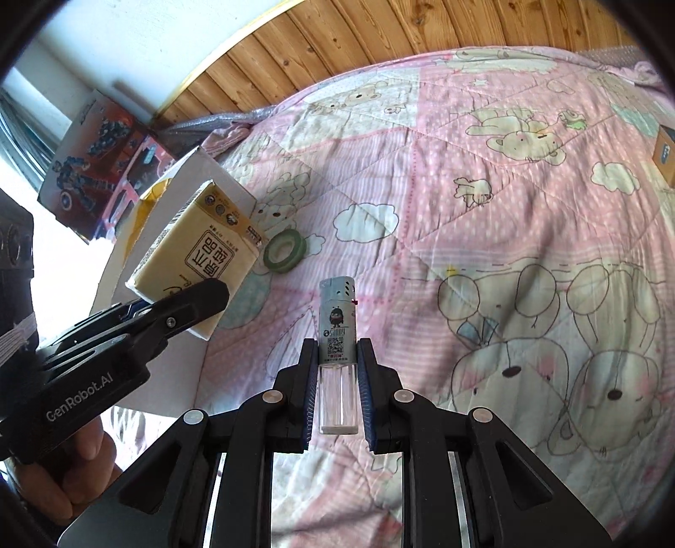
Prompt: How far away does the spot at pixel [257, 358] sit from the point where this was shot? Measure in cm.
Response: 22.4 cm.

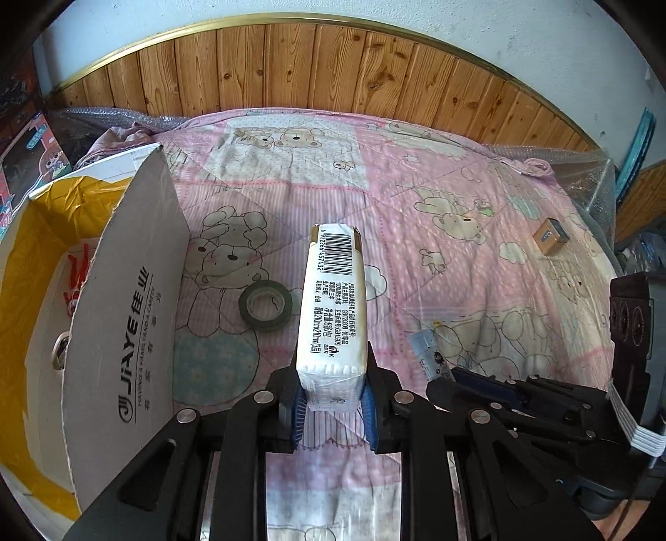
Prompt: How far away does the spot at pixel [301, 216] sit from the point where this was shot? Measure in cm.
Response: 29.0 cm.

